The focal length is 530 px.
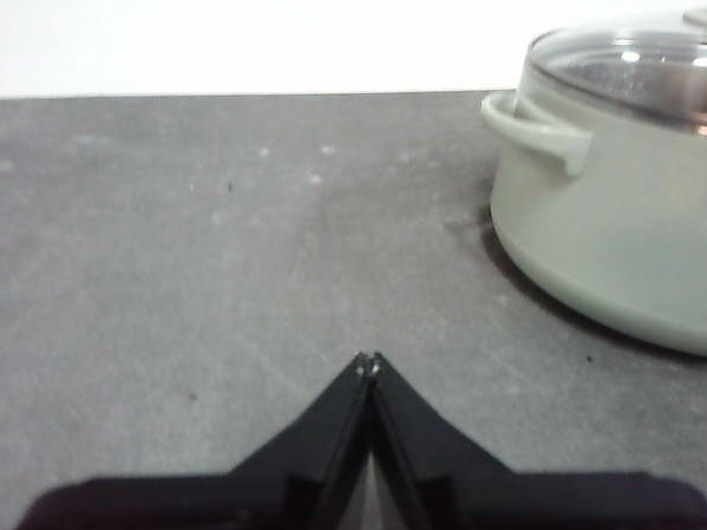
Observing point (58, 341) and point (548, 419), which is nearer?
point (548, 419)

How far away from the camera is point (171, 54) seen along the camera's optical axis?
0.674 metres

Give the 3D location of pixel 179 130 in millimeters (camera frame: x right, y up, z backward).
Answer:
(-188, 146, -588)

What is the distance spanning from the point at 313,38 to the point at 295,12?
1.43 inches

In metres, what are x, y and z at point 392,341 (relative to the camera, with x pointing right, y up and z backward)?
(0.023, -0.045, -0.315)

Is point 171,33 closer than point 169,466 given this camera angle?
No

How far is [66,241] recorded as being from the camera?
0.397 m

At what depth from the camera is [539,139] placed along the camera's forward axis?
271mm

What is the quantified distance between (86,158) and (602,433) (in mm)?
490

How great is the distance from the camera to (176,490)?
0.056 m

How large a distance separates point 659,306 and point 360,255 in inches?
7.61

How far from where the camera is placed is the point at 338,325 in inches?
12.86

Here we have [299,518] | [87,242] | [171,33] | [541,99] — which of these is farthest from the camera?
[171,33]

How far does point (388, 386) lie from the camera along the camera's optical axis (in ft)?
0.358

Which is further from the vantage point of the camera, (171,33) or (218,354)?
(171,33)

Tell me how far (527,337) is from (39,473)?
0.260m

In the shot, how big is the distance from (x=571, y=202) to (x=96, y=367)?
0.273 meters

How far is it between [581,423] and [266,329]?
7.09 inches

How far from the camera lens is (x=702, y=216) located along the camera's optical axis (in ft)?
0.813

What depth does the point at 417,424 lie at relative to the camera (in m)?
0.093

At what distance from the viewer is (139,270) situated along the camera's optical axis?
36.9cm

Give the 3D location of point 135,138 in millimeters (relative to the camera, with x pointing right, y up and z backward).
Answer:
(-225, 130, -562)

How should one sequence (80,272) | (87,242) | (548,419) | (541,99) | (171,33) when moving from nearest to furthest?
(548,419) → (541,99) → (80,272) → (87,242) → (171,33)
